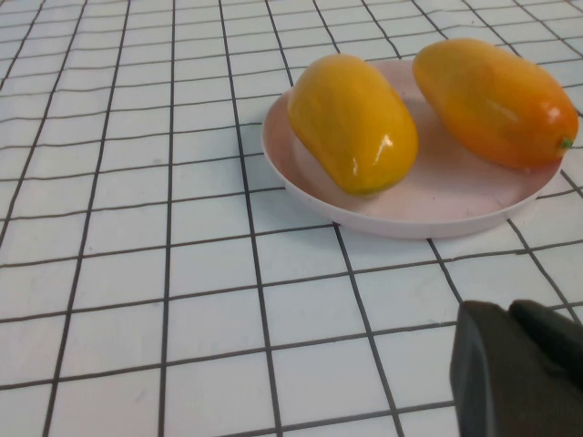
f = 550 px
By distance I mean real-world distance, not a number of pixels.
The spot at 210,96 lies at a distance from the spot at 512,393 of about 40 cm.
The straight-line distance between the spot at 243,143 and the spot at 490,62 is 17 cm.
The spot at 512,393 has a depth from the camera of 8 cm.
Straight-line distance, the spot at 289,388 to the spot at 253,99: 26 cm.
